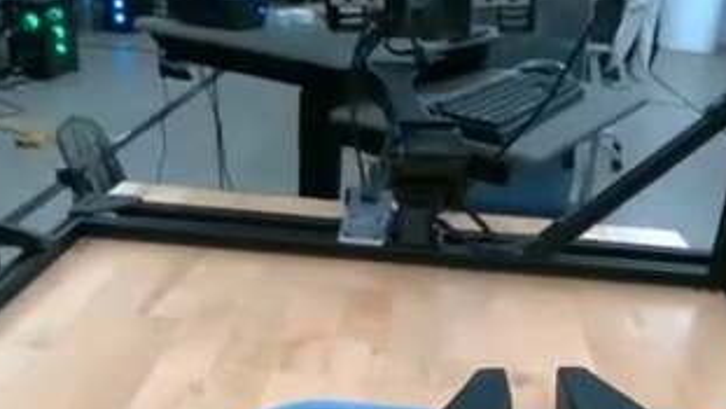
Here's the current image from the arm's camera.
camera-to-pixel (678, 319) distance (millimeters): 726
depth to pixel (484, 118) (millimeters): 1050
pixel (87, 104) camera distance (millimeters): 4080
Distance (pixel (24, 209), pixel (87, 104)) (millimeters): 1335
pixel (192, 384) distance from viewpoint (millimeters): 600
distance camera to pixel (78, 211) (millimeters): 855
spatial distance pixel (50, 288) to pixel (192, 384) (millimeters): 216
